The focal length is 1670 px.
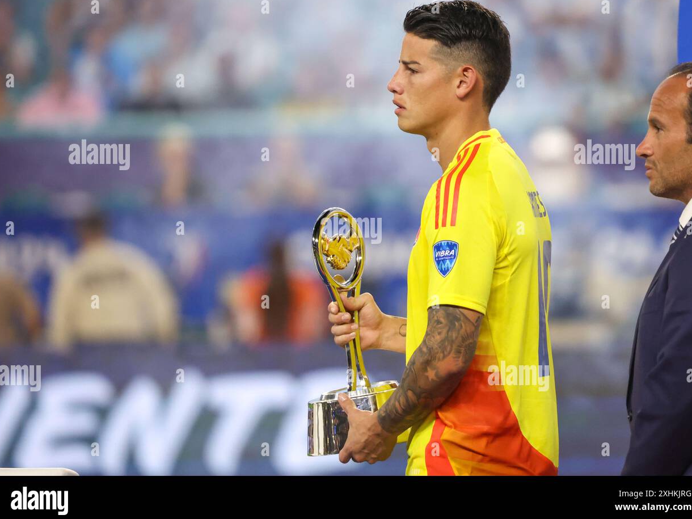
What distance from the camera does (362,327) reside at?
4.47m

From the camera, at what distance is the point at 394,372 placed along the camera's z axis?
898 centimetres

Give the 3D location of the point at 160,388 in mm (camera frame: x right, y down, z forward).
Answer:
(-1049, 733, 9474)

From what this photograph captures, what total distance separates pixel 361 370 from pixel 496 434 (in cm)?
69

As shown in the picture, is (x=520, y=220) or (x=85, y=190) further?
(x=85, y=190)

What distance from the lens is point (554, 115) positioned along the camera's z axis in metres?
10.8

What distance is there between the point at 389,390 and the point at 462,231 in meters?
0.71

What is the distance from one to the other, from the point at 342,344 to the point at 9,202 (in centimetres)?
705

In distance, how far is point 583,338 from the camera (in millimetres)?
10145

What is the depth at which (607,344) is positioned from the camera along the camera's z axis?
1003 centimetres

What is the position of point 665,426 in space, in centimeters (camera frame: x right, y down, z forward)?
(64, 34, 337)

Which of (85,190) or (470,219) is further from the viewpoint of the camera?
(85,190)

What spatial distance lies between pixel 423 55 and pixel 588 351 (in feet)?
20.3

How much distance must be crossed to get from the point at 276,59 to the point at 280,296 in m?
1.95

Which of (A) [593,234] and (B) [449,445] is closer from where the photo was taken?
(B) [449,445]

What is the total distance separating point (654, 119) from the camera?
154 inches

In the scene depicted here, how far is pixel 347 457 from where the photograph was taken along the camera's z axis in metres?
3.70

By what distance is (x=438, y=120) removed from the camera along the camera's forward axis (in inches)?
152

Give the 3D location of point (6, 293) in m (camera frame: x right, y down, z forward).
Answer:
(-2.13, 0.21, 10.48)

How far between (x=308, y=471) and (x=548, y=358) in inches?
215
